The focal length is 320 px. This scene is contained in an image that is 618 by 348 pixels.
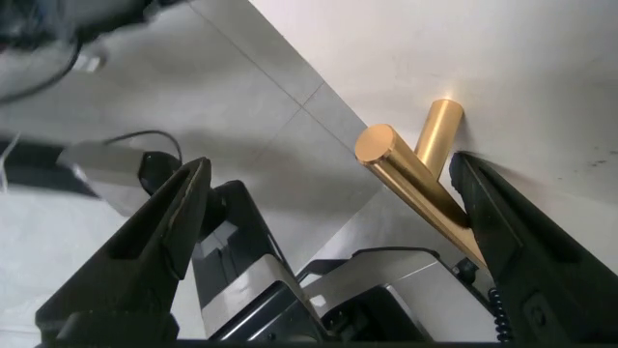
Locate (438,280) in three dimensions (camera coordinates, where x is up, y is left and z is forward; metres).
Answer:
(-0.243, -0.295, 0.705)

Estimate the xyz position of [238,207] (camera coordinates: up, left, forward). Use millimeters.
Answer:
(-78, 154, 710)

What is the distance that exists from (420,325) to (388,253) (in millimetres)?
179

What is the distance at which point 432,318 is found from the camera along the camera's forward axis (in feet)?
2.323

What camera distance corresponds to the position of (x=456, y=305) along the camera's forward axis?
686 millimetres

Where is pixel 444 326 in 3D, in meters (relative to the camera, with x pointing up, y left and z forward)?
(-0.343, -0.307, 0.699)

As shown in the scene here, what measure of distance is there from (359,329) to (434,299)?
0.608ft

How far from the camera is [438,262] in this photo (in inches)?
27.77

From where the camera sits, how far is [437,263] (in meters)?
0.707

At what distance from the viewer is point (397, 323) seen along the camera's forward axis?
28.49 inches

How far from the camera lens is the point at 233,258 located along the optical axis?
616 mm

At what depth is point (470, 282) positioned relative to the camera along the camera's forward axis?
68.1 cm

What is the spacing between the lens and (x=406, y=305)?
2.386ft

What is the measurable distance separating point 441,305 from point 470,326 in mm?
67

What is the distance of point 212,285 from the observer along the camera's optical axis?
60.3 cm
